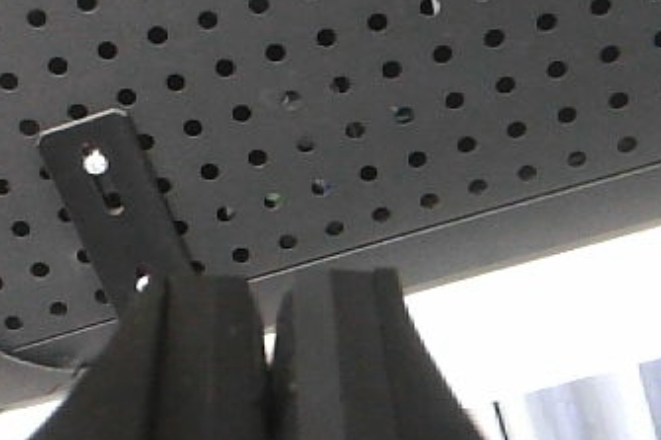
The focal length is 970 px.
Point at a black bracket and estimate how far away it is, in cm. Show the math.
Pixel: (101, 172)
Endpoints: (76, 226), (156, 187)
Apparent size = √((156 − 76)² + (226 − 187)²) = 89 px
Actual size ≈ 2.8 cm
Depth = focal length × actual size / apparent size = 970 × 2.8 / 89 = 30.5 cm
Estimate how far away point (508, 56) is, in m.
0.286
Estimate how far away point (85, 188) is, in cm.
29.8
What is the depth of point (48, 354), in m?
0.325
